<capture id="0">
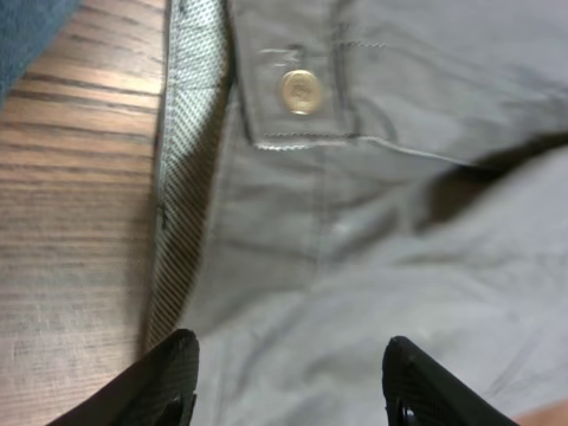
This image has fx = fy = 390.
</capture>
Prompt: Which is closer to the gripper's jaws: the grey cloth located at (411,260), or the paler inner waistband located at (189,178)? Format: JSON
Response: {"value": "paler inner waistband"}

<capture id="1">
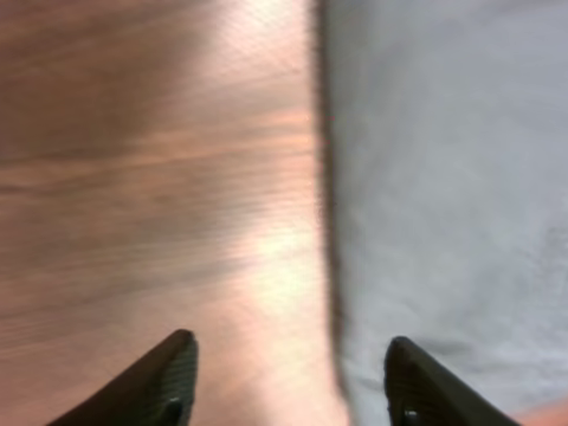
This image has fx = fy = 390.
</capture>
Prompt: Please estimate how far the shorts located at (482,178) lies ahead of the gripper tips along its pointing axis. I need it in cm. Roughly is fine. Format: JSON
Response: {"value_cm": 14}

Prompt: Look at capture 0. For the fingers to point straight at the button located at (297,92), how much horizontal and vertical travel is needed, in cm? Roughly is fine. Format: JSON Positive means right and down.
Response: {"right_cm": 0, "down_cm": -5}

